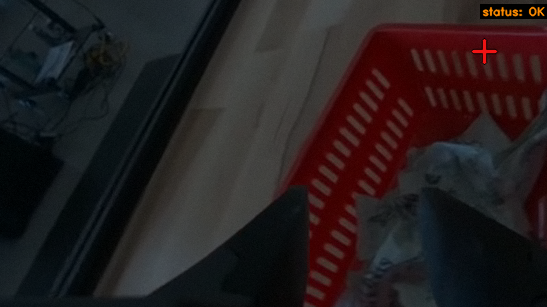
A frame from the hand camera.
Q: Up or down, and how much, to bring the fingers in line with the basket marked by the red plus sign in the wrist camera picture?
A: Jog 2.2 centimeters up.
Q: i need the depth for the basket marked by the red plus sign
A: The basket marked by the red plus sign sits about 18.9 centimeters away.
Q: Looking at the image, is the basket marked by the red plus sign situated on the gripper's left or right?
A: Easy: right.
